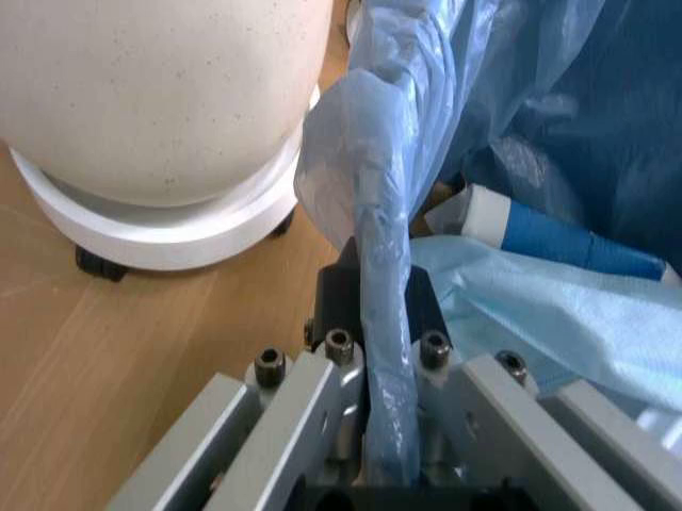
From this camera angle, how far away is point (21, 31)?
0.225 metres

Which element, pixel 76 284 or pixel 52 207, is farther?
pixel 76 284

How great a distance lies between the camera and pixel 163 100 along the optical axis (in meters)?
0.269

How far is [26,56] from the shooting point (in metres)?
0.236

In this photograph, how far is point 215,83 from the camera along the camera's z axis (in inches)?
10.95

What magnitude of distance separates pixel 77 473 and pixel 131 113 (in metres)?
0.303

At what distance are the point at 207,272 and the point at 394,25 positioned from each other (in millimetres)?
434

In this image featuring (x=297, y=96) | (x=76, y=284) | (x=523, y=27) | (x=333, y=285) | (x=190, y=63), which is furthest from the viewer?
(x=76, y=284)

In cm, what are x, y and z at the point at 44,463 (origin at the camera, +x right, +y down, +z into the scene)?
(-31.5, 16.6, 36.6)

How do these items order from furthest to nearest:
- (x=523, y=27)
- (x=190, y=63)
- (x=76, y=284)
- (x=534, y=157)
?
(x=76, y=284), (x=190, y=63), (x=534, y=157), (x=523, y=27)

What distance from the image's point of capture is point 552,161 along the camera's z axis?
0.197 m

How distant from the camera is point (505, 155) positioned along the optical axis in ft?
0.659

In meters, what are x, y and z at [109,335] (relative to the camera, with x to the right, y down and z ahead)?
(-0.289, 0.075, 0.430)

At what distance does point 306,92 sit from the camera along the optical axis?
371mm

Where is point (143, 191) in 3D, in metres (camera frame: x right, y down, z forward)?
(-0.187, -0.047, 0.328)

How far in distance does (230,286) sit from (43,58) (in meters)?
0.296

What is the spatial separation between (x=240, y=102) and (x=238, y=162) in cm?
5.9

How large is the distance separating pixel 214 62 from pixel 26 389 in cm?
36.5

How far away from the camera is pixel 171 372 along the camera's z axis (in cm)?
43.0

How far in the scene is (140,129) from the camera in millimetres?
280

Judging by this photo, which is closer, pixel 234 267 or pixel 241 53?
pixel 241 53

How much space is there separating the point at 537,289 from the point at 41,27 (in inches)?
12.41

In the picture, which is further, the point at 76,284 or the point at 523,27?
the point at 76,284
